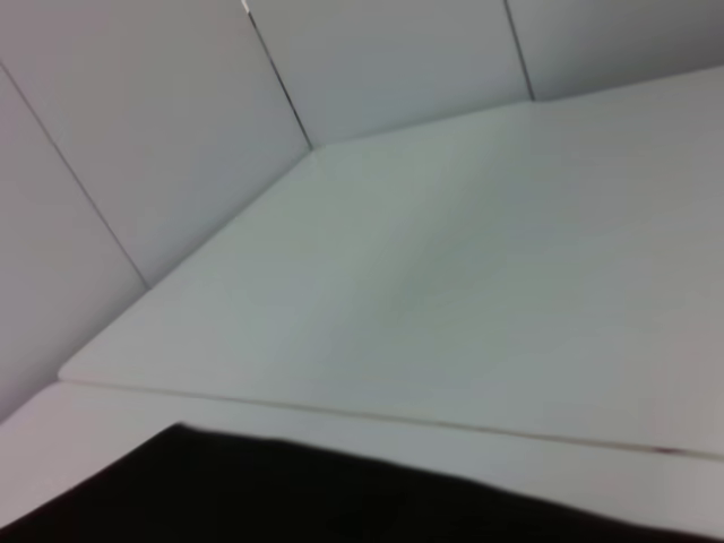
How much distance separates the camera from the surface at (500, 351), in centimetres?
50.8 centimetres
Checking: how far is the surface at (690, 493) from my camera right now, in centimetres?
34.8 centimetres
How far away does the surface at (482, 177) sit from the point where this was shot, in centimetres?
79.6 centimetres
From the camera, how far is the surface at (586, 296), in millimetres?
521 millimetres
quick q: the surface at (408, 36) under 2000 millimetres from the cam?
yes
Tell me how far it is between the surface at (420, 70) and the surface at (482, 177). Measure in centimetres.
28.2 centimetres
